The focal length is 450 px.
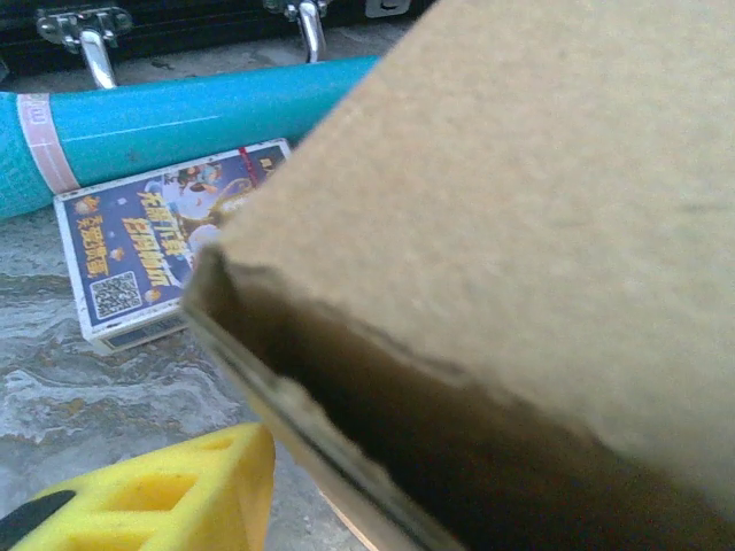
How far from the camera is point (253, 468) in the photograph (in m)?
0.080

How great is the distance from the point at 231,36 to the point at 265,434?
21.2cm

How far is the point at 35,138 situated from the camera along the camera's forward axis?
0.491 ft

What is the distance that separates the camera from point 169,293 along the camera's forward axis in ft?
0.493

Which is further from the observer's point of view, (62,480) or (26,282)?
(26,282)

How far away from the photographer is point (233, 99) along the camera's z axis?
17.8 cm

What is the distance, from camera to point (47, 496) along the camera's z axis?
63mm

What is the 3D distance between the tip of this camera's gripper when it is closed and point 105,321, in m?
0.102

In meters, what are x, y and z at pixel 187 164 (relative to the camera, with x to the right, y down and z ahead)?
(-0.072, -0.043, 0.175)

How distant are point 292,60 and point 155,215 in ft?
0.405

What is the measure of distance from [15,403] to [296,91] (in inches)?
5.97

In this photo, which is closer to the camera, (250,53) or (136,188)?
(136,188)

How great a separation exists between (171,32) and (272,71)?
6.4 cm

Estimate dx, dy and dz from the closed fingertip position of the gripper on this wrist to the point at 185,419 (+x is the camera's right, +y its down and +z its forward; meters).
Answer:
(-0.064, 0.013, 0.057)

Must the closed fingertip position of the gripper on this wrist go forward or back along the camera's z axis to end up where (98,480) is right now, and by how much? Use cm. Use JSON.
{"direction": "back", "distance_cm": 2.6}

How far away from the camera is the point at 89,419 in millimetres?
146

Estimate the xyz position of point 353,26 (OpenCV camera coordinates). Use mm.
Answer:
(-11, -143, 256)

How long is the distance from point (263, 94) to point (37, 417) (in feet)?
0.462

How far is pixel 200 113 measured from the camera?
0.568 feet

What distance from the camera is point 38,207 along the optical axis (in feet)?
0.543

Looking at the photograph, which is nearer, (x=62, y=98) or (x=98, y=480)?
(x=98, y=480)

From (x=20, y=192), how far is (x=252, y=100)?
88 mm

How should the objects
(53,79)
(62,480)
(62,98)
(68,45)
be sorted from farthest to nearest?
(53,79) → (68,45) → (62,98) → (62,480)

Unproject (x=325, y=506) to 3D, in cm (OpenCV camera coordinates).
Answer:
(-1.5, 7.4, 14.4)

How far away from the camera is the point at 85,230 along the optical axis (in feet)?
0.514

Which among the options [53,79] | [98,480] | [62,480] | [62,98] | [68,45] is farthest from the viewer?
[53,79]

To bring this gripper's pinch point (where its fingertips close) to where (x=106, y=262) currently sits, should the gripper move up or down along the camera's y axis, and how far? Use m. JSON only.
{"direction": "up", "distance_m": 0.040}
